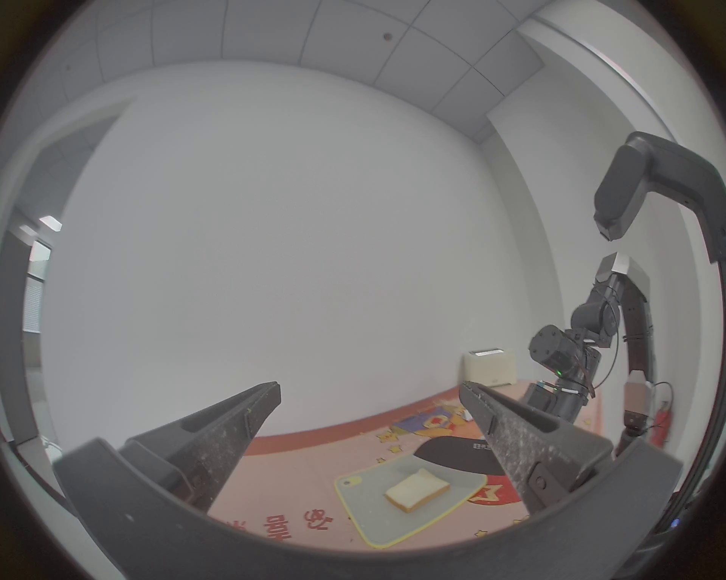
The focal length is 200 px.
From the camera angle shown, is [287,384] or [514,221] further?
[514,221]

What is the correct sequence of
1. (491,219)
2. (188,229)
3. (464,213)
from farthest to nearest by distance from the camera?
1. (491,219)
2. (464,213)
3. (188,229)

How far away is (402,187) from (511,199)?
52.68 inches

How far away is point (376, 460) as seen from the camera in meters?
0.375

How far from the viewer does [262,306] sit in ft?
1.908

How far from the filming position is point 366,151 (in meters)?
0.935

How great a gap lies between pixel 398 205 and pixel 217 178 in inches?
31.81

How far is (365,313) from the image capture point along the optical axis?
0.718 metres

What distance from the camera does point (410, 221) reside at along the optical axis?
917mm

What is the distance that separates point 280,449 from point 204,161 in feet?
3.546

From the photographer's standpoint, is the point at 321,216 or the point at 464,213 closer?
the point at 321,216

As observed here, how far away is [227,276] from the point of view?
0.555m

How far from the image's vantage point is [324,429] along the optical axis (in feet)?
1.788

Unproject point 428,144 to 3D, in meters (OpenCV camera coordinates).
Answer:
(0.479, -1.107, 1.238)

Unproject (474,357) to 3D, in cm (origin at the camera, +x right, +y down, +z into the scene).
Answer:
(50.0, 30.6, 80.5)

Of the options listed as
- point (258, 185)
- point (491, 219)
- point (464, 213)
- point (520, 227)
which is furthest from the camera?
point (520, 227)

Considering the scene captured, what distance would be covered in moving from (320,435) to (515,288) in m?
1.464

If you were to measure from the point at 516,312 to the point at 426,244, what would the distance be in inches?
33.21

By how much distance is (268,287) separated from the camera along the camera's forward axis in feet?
1.978

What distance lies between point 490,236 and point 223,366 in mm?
1606

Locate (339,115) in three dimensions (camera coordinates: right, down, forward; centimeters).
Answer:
(-15.5, -105.9, 94.1)

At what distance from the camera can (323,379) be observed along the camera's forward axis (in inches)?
23.81
